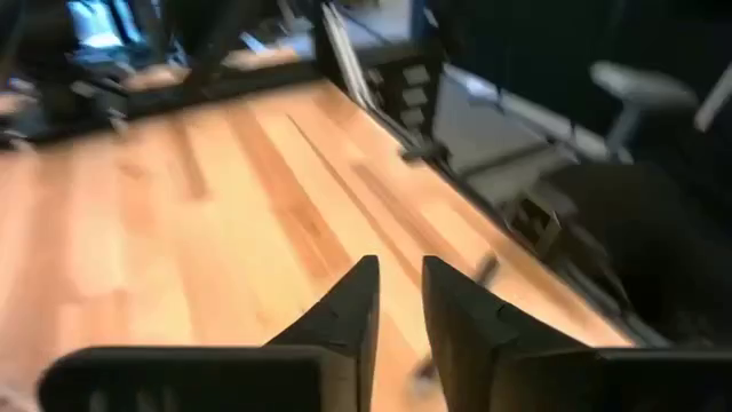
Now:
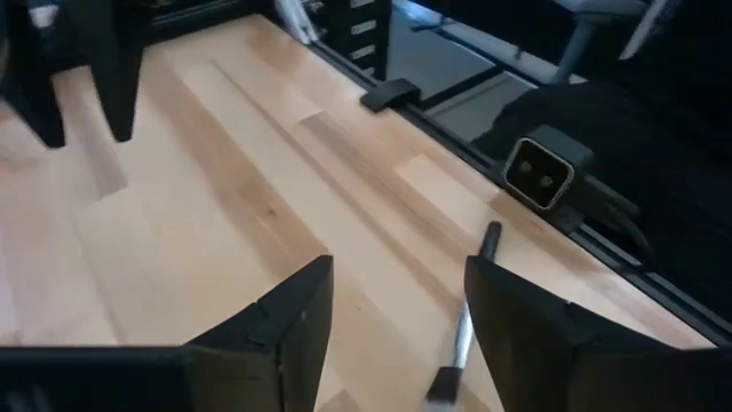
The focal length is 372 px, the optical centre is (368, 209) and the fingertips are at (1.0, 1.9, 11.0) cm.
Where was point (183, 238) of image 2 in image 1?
[246, 240]
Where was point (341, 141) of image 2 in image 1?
[379, 183]
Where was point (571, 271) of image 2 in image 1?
[548, 299]
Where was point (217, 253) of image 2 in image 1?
[270, 254]
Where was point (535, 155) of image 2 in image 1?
[531, 206]
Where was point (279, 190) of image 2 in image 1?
[323, 214]
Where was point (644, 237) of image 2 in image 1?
[620, 281]
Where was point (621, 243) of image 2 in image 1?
[603, 285]
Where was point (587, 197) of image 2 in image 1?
[572, 243]
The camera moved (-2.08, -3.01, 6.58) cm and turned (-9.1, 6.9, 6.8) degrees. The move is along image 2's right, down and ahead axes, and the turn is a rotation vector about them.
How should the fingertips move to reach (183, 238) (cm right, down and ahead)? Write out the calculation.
Match in image 1: (246, 240)
Lens distortion: small
Without the rotation = (246, 240) rotated by (9.1, -6.9, -6.8) degrees = (196, 199)
Disparity in y = 199 - 238 = -39 px
Pixels from centre = 199 - 209 = -10 px
Depth = (focal length · move down - pixels from centre · move ahead) / disparity = (372 · (-3.01) - (-10) · 6.58) / (-39) = (-1119.72 - (-65.8)) / (-39) = -1053.92 / (-39) = 27.0 cm
Right of the camera = (x - centre x) · depth / focal length = (183 - 368) · 27.0 / 372 = -13.4 cm
Down from the camera = (y - centre y) · depth / focal length = (238 - 209) · 27.0 / 372 = 2.1 cm
Offset = (right, down, depth) - fingertips = (-13.4, 2.1, 27.0) - (1.0, 1.9, 11.0) = (-14.4, 0.2, 16.0) cm
If I closed now, would that point be between the fingertips? no
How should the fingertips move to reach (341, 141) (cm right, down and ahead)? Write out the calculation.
Match in image 1: (379, 183)
Lens distortion: small
Without the rotation = (379, 183) rotated by (9.1, -6.9, -6.8) degrees = (327, 124)
Disparity in y = 124 - 141 = -17 px
Pixels from centre = 124 - 209 = -85 px
Depth = (focal length · move down - pixels from centre · move ahead) / disparity = (372 · (-3.01) - (-85) · 6.58) / (-17) = (-1119.72 - (-559.3)) / (-17) = -560.42 / (-17) = 33.0 cm
Right of the camera = (x - centre x) · depth / focal length = (341 - 368) · 33.0 / 372 = -2.4 cm
Down from the camera = (y - centre y) · depth / focal length = (141 - 209) · 33.0 / 372 = -6.0 cm
Offset = (right, down, depth) - fingertips = (-2.4, -6.0, 33.0) - (1.0, 1.9, 11.0) = (-3.4, -7.9, 22.0) cm
If I closed now, would that point be between the fingertips? no
